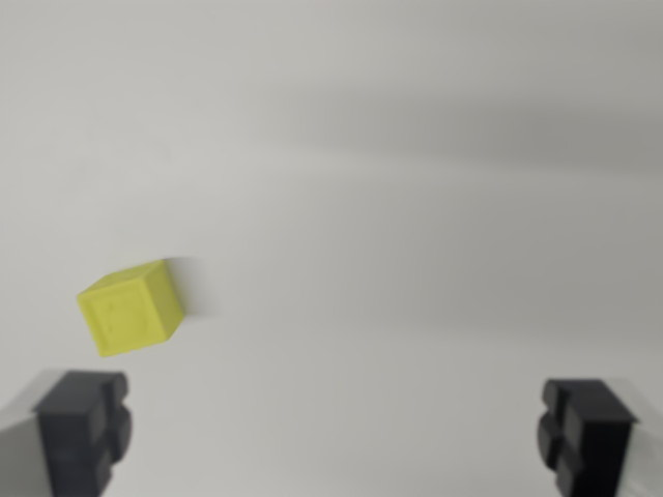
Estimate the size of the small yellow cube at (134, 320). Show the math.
True size ≈ 6.3 cm
Endpoints: (118, 273), (144, 346)
Size in pixels = √((144 − 118)² + (346 − 273)²) = 77 px
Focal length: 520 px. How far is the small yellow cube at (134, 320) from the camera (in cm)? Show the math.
Distance = focal length × true size ÷ size in pixels = 520 × 6.3 ÷ 77 = 42.5 cm
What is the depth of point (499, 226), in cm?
44.8
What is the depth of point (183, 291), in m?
0.45
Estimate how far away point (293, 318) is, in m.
0.46
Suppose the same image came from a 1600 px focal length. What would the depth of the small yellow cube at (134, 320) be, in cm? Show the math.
Distance = focal length × true size ÷ size in pixels = 1600 × 6.3 ÷ 77 = 130.9 cm
